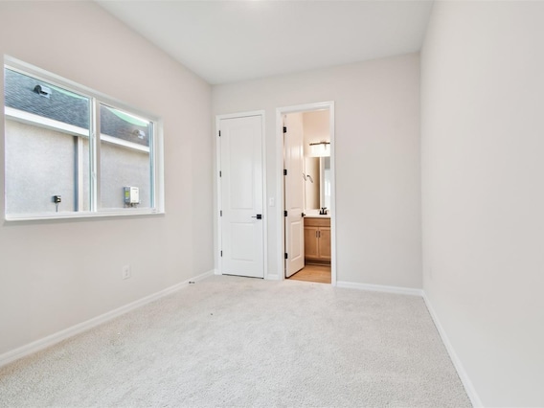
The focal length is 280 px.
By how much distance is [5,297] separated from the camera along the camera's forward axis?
1903mm

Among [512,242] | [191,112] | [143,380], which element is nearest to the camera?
[512,242]

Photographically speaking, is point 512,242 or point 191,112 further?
point 191,112

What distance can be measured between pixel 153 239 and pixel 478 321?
293cm

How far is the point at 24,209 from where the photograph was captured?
6.82ft

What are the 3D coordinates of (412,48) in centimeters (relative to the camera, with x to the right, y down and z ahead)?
(158, -174, 303)

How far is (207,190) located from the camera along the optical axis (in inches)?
158

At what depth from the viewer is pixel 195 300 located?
119 inches

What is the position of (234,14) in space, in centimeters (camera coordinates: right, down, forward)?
(-35, -175, 257)

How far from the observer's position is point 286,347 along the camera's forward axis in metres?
1.99

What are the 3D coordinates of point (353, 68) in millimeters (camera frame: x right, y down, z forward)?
(1017, -1675, 3376)

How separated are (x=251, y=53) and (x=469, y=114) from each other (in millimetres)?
2542

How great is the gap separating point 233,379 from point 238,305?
1223 mm

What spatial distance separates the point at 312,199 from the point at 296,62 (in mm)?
2461

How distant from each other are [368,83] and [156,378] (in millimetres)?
3514

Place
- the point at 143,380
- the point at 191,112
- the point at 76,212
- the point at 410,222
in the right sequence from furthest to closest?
the point at 191,112 → the point at 410,222 → the point at 76,212 → the point at 143,380

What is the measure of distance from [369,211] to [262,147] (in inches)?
64.7

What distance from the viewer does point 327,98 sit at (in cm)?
348

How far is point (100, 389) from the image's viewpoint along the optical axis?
1599mm

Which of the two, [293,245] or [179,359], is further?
[293,245]

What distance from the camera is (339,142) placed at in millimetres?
3431

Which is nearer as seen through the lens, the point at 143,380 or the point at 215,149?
the point at 143,380

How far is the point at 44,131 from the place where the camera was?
7.29 ft
